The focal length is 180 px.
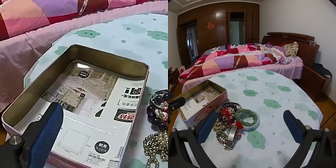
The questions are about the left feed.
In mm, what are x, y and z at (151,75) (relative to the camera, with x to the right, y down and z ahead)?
(126, -15, 314)

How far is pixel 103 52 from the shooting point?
0.30 m

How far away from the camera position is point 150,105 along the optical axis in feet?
0.83

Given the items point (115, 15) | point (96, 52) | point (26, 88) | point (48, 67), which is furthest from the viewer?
point (115, 15)

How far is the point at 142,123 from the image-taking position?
0.798ft

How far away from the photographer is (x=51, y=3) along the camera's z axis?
76.1cm

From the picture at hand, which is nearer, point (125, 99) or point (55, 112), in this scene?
point (55, 112)

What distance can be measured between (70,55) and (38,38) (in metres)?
0.48

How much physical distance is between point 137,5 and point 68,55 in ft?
2.63

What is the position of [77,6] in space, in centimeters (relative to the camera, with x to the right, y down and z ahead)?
(-4.1, -37.7, 80.0)

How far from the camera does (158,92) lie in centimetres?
26.8

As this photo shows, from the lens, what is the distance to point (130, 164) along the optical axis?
0.20 meters

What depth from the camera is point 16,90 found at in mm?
824

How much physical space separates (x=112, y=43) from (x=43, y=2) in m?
0.53

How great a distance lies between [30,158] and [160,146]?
0.605 feet

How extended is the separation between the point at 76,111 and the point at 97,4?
738 mm

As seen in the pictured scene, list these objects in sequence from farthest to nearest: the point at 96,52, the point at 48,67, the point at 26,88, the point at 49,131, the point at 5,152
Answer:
the point at 96,52, the point at 48,67, the point at 26,88, the point at 49,131, the point at 5,152

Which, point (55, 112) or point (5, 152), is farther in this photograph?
point (55, 112)

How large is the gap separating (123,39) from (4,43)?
1.788ft

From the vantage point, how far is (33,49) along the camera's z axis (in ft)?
2.46

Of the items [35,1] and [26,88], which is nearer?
[26,88]

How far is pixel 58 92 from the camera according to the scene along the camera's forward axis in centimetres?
28.7

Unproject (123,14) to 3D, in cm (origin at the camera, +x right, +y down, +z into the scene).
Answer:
(20.6, -37.3, 87.3)
